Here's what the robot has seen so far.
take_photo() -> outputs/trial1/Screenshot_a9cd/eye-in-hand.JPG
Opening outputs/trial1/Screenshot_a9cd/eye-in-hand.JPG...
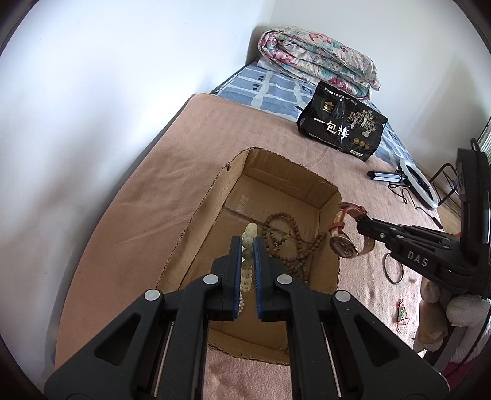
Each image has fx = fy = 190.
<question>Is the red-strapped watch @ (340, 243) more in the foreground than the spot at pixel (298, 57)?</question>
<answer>yes</answer>
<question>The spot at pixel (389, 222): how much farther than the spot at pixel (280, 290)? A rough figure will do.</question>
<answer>11 in</answer>
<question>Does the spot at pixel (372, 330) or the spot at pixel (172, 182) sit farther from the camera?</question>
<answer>the spot at pixel (172, 182)</answer>
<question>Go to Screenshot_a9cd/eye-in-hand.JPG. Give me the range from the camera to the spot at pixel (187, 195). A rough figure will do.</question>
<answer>11 in</answer>
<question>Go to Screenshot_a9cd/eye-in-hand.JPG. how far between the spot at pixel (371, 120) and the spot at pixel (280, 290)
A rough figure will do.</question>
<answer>21 in</answer>
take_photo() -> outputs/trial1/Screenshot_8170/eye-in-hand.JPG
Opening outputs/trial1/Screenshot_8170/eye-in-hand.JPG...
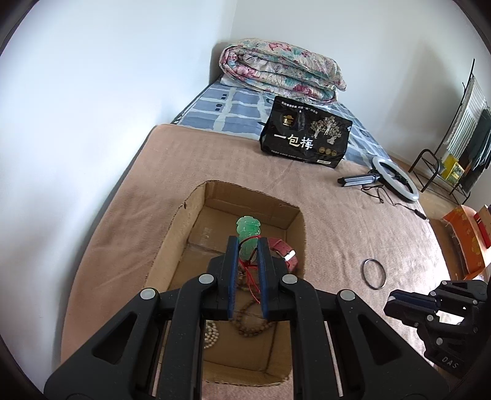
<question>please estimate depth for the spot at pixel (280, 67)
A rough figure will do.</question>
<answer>34 in</answer>
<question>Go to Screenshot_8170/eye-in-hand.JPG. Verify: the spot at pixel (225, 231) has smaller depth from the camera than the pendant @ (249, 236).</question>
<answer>no</answer>
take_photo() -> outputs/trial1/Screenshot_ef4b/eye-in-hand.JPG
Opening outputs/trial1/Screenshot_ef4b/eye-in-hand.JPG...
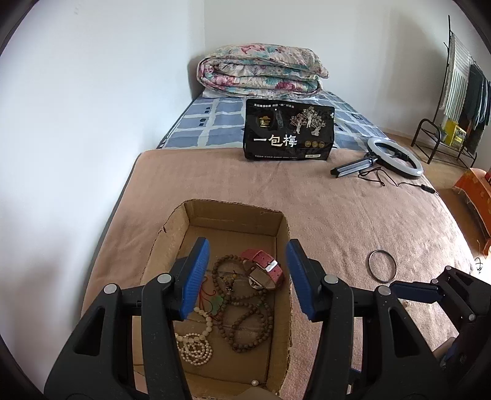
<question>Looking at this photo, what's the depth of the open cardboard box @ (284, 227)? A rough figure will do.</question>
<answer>11 in</answer>
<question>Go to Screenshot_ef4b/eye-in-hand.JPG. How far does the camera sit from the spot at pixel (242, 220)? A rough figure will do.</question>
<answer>12 in</answer>
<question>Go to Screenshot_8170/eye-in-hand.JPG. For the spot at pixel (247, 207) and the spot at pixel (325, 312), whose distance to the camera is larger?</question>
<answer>the spot at pixel (247, 207)</answer>
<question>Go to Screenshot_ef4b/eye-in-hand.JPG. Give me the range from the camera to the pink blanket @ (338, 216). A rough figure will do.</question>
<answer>14 in</answer>
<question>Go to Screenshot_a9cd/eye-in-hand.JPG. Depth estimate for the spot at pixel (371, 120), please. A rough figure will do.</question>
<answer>16 in</answer>
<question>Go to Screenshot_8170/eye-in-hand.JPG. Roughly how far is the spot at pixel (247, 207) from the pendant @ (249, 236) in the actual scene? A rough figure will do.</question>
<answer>8 in</answer>
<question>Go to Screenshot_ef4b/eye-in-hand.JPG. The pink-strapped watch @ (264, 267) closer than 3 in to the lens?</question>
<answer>no</answer>
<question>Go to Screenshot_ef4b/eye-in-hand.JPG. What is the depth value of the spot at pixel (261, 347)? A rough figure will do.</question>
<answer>7 in</answer>
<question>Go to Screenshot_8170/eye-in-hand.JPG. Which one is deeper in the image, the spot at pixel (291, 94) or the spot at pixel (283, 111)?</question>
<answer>the spot at pixel (291, 94)</answer>
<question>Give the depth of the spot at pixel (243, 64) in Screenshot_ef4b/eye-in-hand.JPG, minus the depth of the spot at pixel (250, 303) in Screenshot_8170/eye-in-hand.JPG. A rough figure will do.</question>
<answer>24 in</answer>
